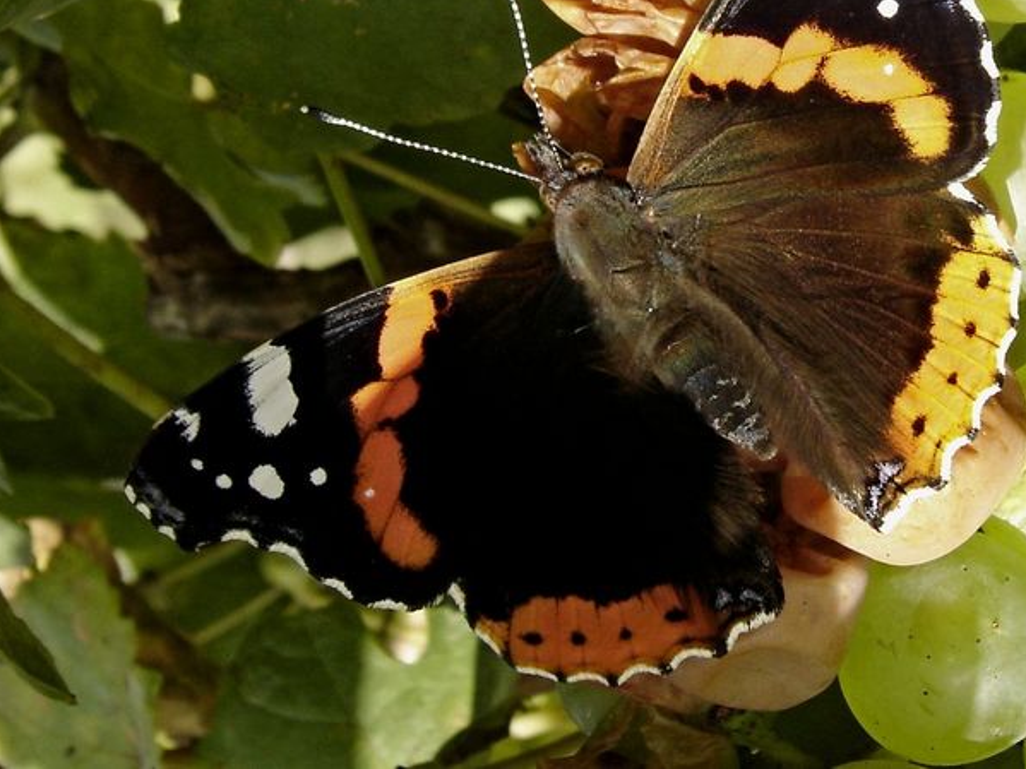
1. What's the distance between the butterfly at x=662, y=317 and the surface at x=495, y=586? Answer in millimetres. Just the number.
20
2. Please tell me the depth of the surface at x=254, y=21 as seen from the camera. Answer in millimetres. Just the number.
165
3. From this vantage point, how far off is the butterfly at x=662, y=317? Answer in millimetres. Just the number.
160
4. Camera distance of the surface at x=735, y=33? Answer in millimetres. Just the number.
147
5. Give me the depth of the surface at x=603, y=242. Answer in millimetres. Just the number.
157
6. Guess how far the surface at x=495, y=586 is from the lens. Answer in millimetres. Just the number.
151
